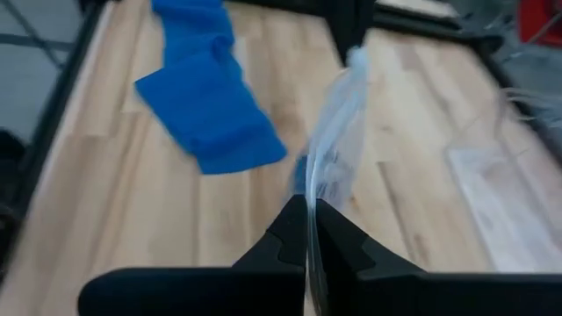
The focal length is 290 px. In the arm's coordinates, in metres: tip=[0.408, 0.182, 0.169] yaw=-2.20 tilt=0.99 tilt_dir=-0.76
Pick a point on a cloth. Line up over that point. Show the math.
Cloth: pixel (196, 93)
Where the gripper would land: (255, 293)
Error right in the image ≈ -0.088 m
Error up in the image ≈ 0.216 m
Image right, in the arm's axes = (cos(yaw), sin(yaw)) = (cos(-2.20), sin(-2.20)) = (-0.589, -0.808)
Image up, in the arm's axes = (-sin(yaw), cos(yaw)) = (0.808, -0.589)
Move = error right · image right + error up · image up = -0.088 · (-0.589, -0.808) + 0.216 · (0.808, -0.589) = (0.226, -0.056) m
New position = tip + move = (0.408, 0.182) + (0.226, -0.056) = (0.634, 0.126) m
Length of the move = √(0.226² + (-0.056)²) = 0.233 m
Lined up already (within 0.02 m)? 0.233 ≥ 0.02, so no
